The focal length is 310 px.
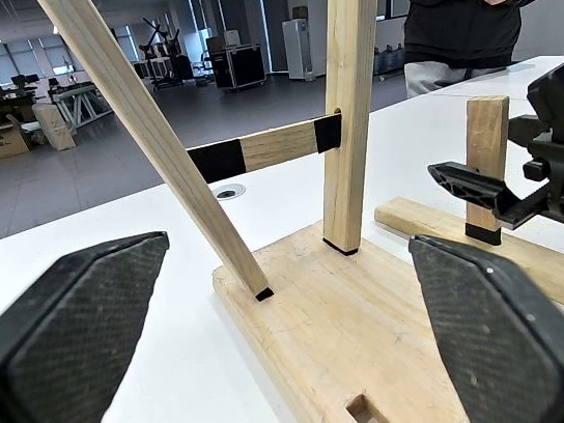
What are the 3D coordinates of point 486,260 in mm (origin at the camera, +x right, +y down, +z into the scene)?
(43, 10, 64)

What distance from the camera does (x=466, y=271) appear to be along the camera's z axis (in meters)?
0.07

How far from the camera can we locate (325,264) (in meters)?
0.27

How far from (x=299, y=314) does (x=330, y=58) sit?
200mm

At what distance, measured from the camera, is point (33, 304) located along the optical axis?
0.183ft

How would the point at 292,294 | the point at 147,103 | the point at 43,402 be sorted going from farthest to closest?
the point at 292,294 → the point at 147,103 → the point at 43,402

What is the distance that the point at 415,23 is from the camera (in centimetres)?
105.6

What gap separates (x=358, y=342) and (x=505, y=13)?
46.91 inches

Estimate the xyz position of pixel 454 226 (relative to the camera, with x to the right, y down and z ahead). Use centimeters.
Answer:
(16.9, 1.5, 30.0)

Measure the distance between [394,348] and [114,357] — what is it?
0.551 ft

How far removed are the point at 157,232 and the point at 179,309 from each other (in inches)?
8.46

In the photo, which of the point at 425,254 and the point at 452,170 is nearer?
the point at 425,254

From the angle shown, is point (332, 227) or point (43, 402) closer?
point (43, 402)

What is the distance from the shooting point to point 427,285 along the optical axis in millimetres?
83

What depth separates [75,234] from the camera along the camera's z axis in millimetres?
441

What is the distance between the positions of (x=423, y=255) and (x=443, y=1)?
118.9cm

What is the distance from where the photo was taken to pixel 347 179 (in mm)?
259

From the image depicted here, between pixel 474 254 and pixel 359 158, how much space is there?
7.75 inches

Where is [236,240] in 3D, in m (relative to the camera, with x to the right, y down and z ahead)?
(-0.031, 0.020, 0.218)

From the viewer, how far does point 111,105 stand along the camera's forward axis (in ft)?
0.56

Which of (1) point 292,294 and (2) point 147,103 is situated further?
(1) point 292,294

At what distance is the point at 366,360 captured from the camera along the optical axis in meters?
0.18

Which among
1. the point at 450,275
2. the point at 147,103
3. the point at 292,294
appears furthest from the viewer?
the point at 292,294
